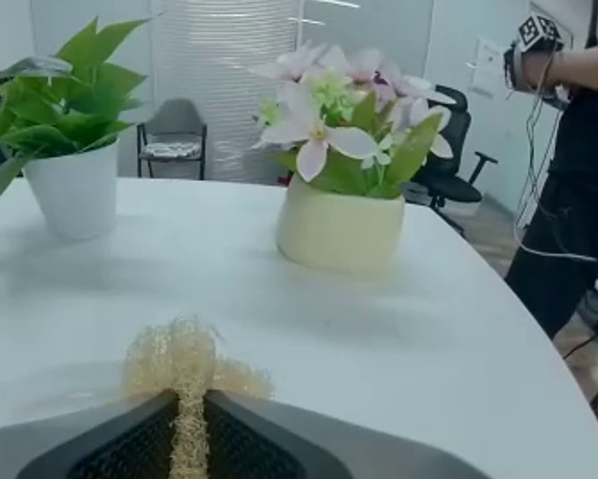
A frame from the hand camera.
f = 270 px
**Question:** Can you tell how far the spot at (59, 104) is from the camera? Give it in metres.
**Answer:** 0.169m

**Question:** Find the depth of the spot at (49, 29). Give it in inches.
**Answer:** 48.2in

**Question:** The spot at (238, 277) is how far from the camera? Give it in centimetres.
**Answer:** 22.8cm

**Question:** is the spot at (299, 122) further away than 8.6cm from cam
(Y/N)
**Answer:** Y

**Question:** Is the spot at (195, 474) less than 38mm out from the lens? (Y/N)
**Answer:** N

